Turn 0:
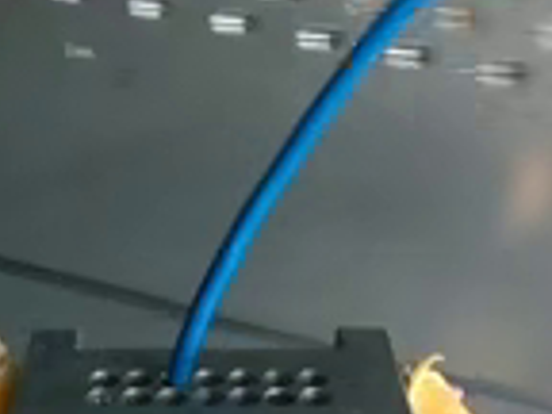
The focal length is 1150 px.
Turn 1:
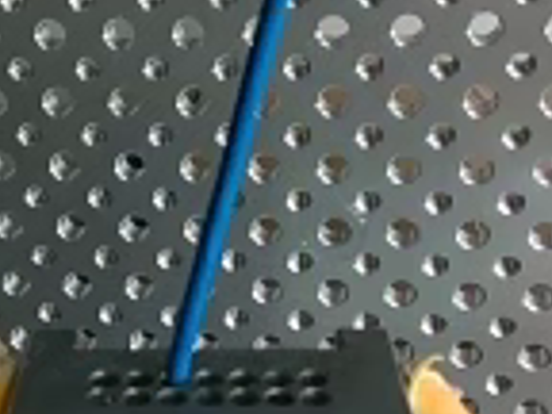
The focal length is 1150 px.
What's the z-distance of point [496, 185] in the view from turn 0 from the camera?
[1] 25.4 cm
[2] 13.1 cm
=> [1] 25.4 cm
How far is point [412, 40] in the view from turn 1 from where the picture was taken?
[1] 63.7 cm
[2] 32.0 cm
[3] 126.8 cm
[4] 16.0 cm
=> [2] 32.0 cm
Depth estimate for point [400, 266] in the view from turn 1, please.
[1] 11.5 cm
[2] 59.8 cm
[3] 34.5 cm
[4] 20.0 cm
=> [3] 34.5 cm
